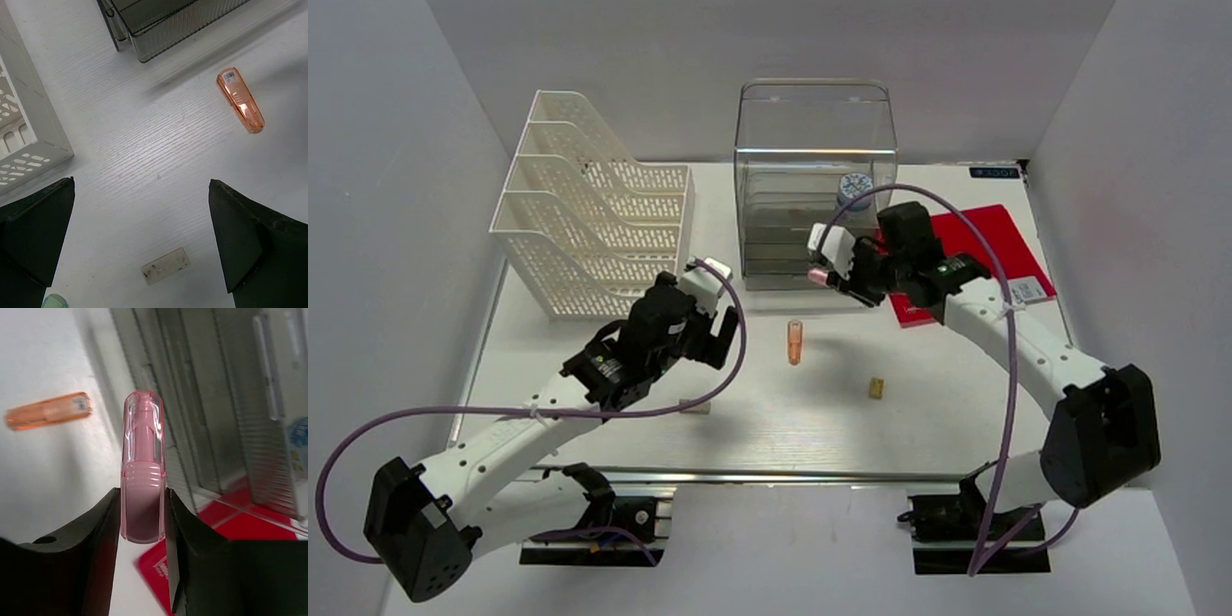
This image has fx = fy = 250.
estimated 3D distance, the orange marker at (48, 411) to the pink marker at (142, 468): 16.7 centimeters
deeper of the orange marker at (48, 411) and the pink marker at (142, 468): the orange marker
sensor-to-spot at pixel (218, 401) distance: 32.2 centimeters
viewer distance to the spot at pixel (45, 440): 26.9 centimeters
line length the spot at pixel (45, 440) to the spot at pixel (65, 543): 22.5 centimeters
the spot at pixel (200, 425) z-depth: 33.6 centimeters
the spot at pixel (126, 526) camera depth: 13.7 centimeters
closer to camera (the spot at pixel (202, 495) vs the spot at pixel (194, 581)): the spot at pixel (194, 581)
